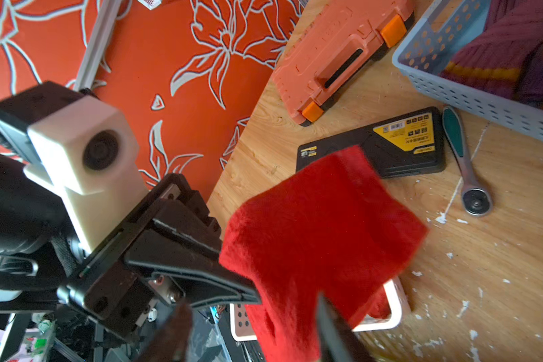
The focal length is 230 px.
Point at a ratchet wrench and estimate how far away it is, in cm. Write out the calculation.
Pixel: (465, 167)
Edges: (448, 105), (481, 215)
Apparent size = sqrt((481 - 448)**2 + (215 - 105)**2) = 115 px
Actual size ~ 15.0 cm
Distance from the camera = focal length * actual size / apparent size = 230 * 15.0 / 115 = 30.0 cm
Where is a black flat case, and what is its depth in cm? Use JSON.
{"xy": [393, 145], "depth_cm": 35.3}
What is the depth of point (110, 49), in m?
0.545
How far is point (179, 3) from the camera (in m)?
0.572
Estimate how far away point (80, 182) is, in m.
0.107
